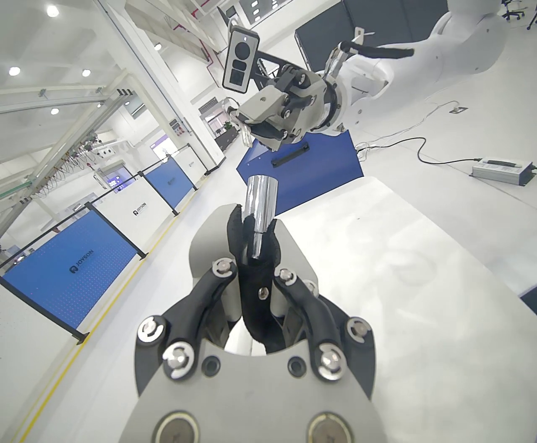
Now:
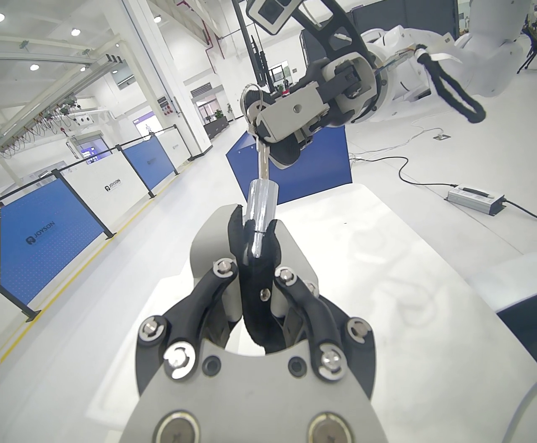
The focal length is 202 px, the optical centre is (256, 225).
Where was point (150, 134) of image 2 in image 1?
[167, 156]
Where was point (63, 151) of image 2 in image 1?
[92, 184]
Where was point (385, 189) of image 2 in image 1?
[405, 174]
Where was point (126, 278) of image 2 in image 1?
[162, 293]
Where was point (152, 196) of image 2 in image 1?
[176, 214]
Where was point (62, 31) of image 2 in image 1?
[74, 74]
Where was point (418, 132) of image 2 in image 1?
[432, 108]
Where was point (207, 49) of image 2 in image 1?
[207, 66]
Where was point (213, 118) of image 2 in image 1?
[223, 130]
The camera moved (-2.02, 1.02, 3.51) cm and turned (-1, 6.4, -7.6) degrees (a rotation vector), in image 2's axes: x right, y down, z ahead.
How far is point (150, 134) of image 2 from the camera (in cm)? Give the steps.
In image 1: (167, 156)
Lens distortion: small
Corrected for the turn = (167, 156) rotated by (1, -6.4, 7.6) degrees = (149, 135)
Parallax in x = 149 - 150 = -1 px, too small to triangulate
Depth by eye: about 478.1 cm
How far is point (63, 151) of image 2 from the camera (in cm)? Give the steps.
In image 1: (92, 184)
Lens distortion: too large to triangulate
Depth by eye: about 482.6 cm
